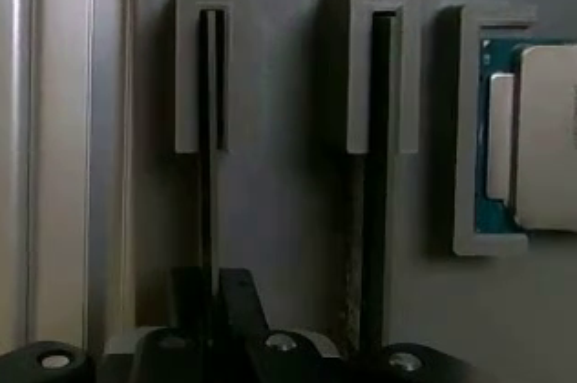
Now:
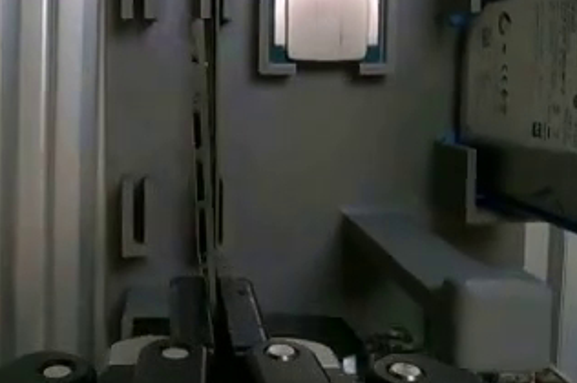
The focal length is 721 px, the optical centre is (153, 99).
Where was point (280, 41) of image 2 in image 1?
[499, 190]
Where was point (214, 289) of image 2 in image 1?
on the gripper
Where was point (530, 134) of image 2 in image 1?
out of view
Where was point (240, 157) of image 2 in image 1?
out of view
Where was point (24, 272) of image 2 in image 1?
out of view
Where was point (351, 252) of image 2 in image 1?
out of view
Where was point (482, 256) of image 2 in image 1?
out of view
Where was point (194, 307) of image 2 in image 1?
on the gripper
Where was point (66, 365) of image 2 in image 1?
on the gripper
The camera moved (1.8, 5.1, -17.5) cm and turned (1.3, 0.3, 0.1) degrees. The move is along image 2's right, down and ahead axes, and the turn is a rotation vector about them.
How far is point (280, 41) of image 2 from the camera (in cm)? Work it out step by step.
Match in image 1: (499, 190)
Lens distortion: small
With the camera's turn undone = (499, 190) rotated by (-1.3, -0.3, -0.1) degrees = (496, 206)
Disparity in x = 496 - 280 = 216 px
Pixels from centre = 496 - 153 = 343 px
Depth = (focal length × move right - pixels from centre × move ahead) / disparity = (721 × 1.8 - 343 × (-17.5)) / 216 = (1297.8 - (-6002.5)) / 216 = 7300.3 / 216 = 33.8 cm
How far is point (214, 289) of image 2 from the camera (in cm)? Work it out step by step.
Match in image 1: it moves with the camera, so can't triangulate
Depth ≈ 14.7 cm
